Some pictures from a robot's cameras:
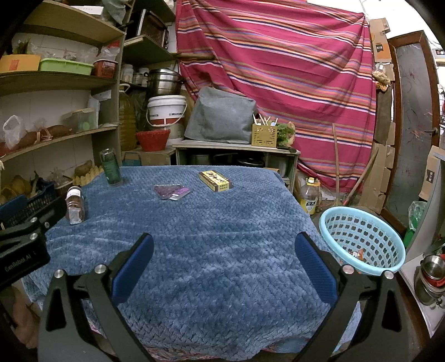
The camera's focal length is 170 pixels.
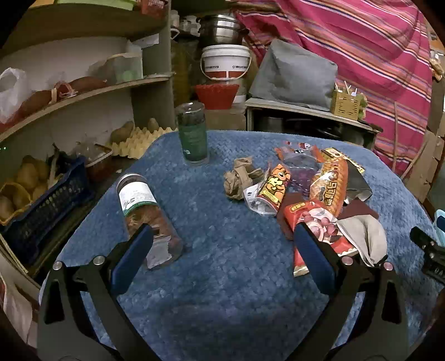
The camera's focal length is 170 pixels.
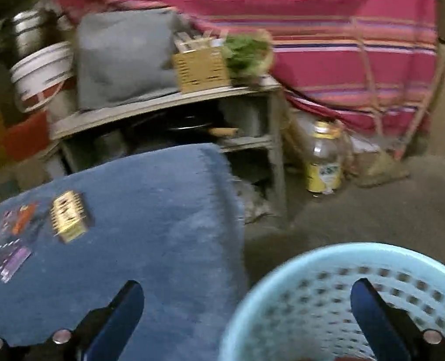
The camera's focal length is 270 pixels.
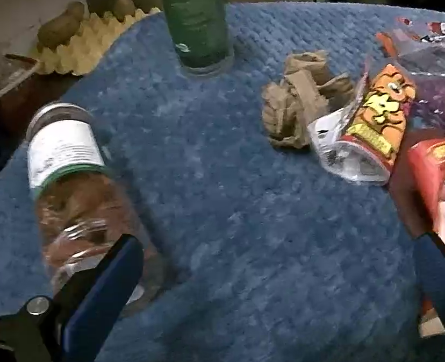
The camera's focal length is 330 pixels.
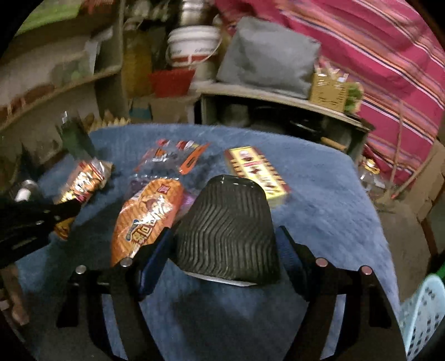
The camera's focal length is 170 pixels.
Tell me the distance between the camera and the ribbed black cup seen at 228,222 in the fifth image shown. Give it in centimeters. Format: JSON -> {"result_cm": 10.9}
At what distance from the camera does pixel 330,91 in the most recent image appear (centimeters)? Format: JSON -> {"result_cm": 51.3}
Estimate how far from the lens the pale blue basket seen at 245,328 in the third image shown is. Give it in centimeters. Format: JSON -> {"result_cm": 18.4}
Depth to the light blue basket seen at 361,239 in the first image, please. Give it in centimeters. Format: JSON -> {"result_cm": 35.4}
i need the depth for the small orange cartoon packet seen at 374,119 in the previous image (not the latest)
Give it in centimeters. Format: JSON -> {"result_cm": 18.4}
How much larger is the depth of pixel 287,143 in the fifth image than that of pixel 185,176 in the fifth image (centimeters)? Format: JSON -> {"result_cm": 7.8}
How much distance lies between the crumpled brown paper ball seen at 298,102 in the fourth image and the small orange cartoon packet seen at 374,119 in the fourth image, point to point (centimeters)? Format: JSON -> {"result_cm": 4.8}
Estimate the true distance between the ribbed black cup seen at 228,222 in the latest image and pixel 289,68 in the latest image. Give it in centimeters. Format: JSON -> {"result_cm": 70.5}
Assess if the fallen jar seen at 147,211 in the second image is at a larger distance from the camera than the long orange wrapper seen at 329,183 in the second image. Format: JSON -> {"result": false}
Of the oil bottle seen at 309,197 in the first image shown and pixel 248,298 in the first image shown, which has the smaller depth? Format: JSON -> {"result": "pixel 248,298 in the first image shown"}
